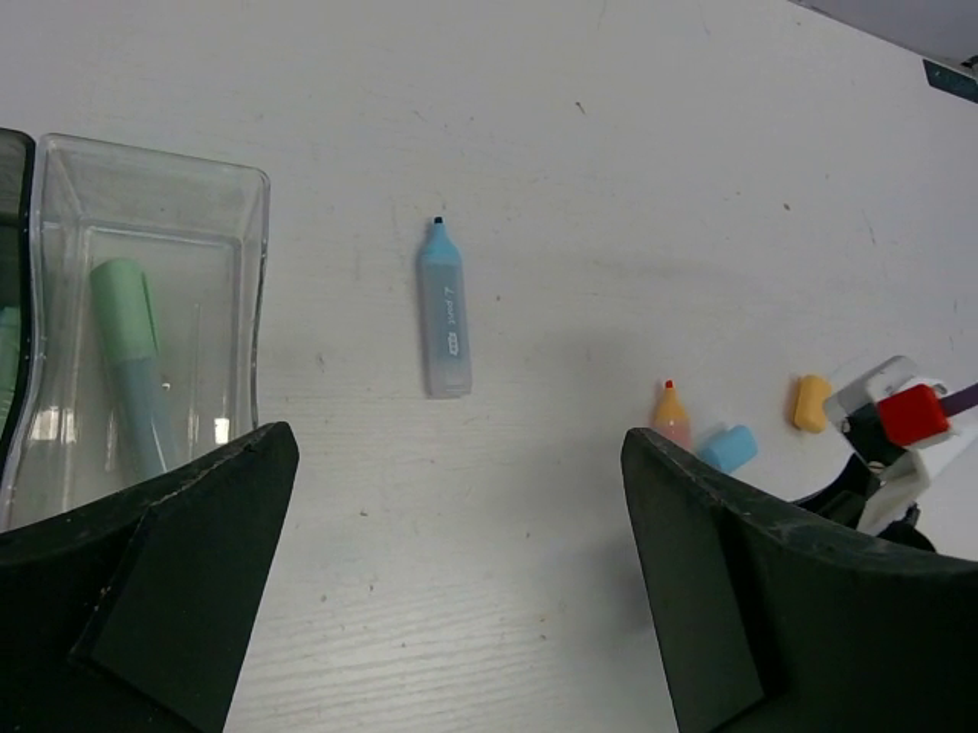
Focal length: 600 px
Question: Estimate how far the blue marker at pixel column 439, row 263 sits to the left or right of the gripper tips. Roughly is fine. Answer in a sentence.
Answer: I'd say 17mm to the left.

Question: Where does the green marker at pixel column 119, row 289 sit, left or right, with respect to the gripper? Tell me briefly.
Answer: Left, no doubt.

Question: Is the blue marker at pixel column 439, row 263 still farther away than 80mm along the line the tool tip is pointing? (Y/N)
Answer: Y

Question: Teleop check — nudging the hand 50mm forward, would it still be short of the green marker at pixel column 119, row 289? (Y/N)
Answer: Y

